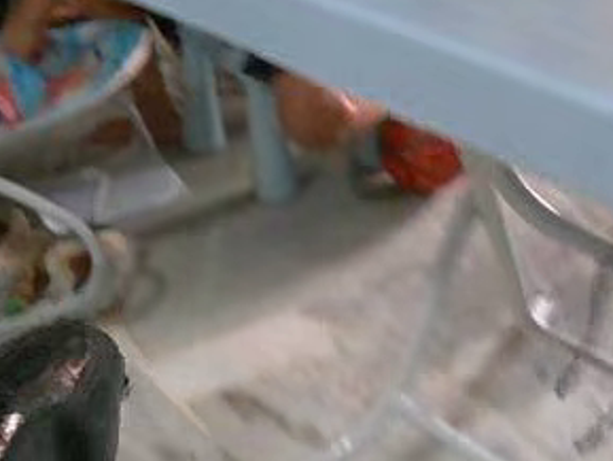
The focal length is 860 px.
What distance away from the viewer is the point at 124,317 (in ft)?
4.262

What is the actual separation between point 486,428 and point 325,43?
2.596 ft

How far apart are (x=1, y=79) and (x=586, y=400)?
102.3 centimetres

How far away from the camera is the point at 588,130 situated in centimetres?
31.9

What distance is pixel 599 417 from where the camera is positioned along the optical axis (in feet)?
3.576

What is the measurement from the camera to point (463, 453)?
3.276 ft

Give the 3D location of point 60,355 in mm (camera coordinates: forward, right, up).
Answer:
(87, -25, -13)

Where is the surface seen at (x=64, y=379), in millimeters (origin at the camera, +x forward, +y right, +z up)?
(84, -24, -15)

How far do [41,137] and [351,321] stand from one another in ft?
1.642

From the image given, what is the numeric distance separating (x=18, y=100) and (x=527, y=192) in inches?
35.34

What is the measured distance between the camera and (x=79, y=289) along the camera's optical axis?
4.253ft

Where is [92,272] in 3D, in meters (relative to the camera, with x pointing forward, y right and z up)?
(1.297, -0.322, -0.065)

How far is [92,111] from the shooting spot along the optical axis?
3.803 feet

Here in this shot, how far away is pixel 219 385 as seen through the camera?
46.07 inches

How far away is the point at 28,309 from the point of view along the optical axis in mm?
1317

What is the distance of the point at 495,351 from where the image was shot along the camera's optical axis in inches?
47.18

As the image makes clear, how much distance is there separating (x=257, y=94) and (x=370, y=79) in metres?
1.069

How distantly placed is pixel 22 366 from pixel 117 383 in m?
0.015
